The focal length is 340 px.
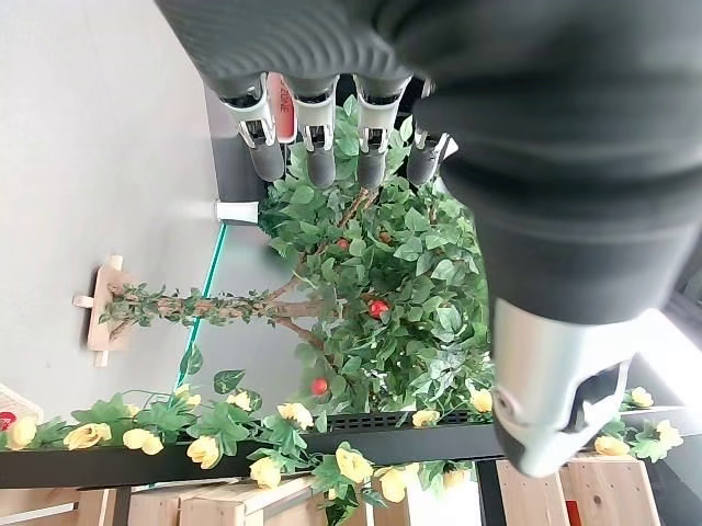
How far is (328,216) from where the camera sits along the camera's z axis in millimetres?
1229

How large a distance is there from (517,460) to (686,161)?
0.068m

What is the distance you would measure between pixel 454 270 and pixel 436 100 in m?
0.804

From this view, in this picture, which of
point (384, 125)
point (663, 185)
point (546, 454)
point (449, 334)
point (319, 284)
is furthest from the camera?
point (319, 284)

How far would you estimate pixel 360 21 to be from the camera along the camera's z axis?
0.065m

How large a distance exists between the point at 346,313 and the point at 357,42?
0.933m

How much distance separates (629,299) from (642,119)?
0.027 meters

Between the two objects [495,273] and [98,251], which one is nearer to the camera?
[495,273]

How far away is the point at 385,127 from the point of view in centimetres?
15.4

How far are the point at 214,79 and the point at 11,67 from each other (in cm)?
135.0

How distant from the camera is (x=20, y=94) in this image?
96.5 cm

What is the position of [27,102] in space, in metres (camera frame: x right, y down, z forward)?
(-0.962, -0.523, 0.990)

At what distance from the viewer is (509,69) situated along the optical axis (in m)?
0.049

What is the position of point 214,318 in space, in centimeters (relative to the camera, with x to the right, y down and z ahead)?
(-50.3, 12.7, 120.2)

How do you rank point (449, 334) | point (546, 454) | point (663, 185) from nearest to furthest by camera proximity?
point (663, 185) < point (546, 454) < point (449, 334)

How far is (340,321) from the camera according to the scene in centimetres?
98.9

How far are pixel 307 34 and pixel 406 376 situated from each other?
2.629 feet

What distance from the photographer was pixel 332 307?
104.1 centimetres

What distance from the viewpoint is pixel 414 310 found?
83.4 centimetres

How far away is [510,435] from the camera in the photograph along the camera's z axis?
78mm

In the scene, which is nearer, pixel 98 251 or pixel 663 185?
pixel 663 185

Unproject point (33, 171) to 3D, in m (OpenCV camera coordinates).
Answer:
(-0.970, -0.330, 1.023)

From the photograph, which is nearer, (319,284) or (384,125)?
(384,125)
